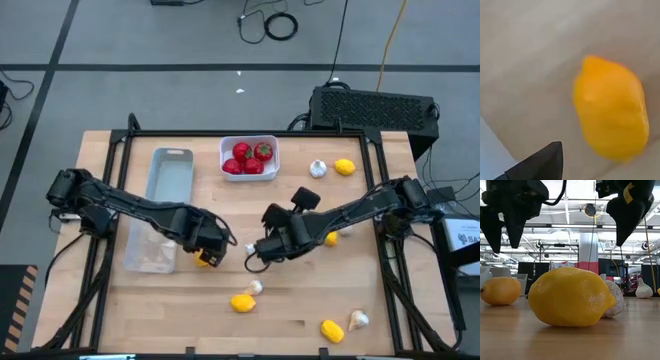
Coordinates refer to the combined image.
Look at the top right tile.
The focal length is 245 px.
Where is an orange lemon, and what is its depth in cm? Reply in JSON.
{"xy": [611, 109], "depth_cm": 15.1}
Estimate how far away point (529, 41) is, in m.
0.184
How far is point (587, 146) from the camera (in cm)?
20.9
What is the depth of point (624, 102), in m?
0.151
